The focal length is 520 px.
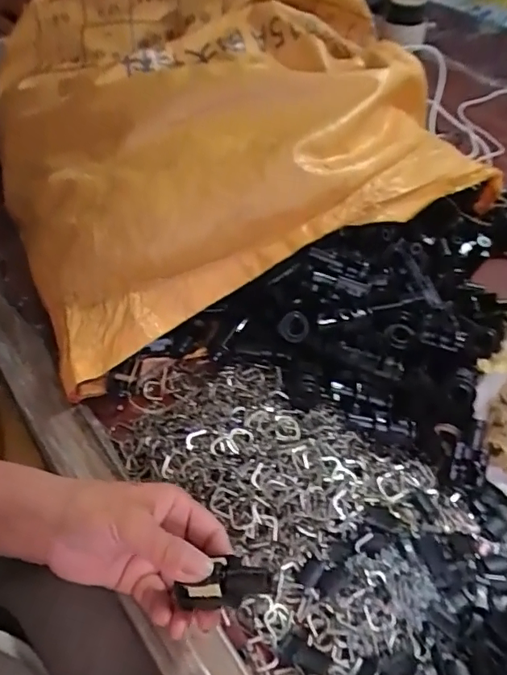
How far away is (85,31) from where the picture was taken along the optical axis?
0.62 m

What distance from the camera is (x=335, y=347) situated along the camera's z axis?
1.492ft

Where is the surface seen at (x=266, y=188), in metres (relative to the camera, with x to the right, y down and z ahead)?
(0.011, -0.134, 0.465)

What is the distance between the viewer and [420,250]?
0.53 meters

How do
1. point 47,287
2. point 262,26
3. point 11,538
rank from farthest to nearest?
point 262,26 → point 47,287 → point 11,538

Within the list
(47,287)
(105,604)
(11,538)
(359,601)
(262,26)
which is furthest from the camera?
(262,26)

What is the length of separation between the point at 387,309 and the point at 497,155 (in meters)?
0.45

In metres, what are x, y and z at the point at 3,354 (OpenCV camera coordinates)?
(-0.226, 0.016, 0.466)

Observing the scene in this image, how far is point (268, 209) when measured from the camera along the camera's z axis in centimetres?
46.5

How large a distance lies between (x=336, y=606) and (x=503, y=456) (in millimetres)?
173

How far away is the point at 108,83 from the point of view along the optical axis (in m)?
0.52

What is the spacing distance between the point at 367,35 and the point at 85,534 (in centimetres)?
67.6

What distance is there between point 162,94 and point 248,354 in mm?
277

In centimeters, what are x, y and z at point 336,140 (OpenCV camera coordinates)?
(7.6, -18.1, 47.7)

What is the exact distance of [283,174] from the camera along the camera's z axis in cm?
47.0

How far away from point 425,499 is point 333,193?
27.1 cm

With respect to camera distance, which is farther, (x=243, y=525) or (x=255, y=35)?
(x=255, y=35)

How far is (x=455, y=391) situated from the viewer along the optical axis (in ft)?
1.33

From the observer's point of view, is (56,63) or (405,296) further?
(56,63)

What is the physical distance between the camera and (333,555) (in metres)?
0.37

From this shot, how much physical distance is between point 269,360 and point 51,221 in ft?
0.78

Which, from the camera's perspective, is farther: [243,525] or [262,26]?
[262,26]

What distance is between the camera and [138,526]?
11.56 inches
